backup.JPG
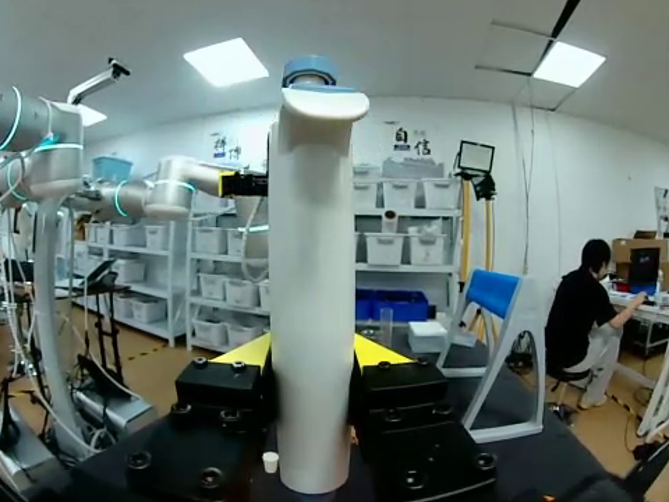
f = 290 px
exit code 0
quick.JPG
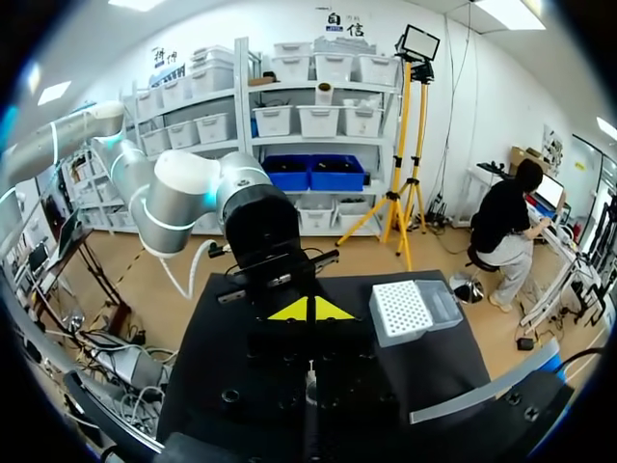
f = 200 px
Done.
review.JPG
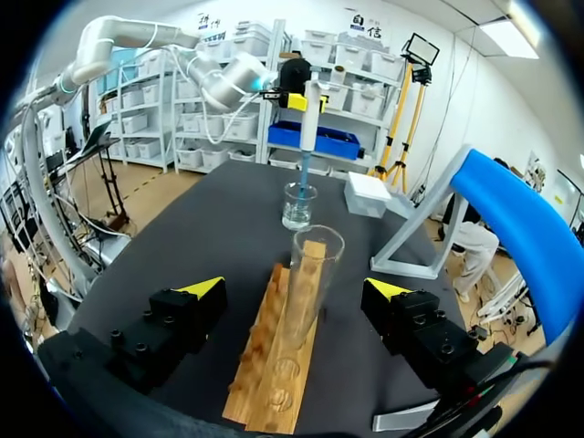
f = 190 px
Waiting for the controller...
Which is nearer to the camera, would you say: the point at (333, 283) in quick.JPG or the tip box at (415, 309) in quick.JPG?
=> The tip box at (415, 309) in quick.JPG.
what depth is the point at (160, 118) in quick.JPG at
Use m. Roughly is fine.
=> 1.6 metres.
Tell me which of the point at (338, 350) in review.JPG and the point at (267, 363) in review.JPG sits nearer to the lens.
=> The point at (267, 363) in review.JPG.
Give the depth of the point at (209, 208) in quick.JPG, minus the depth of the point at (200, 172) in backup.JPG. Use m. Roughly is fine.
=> -0.5 metres.
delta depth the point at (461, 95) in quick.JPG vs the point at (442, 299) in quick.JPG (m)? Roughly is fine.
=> 1.1 metres.
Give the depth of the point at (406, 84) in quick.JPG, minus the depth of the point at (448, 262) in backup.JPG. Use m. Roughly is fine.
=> -1.5 metres.
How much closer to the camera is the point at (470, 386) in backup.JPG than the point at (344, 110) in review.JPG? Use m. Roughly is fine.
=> 0.9 metres.
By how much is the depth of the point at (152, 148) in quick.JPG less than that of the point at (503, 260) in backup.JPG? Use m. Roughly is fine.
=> 1.1 metres.
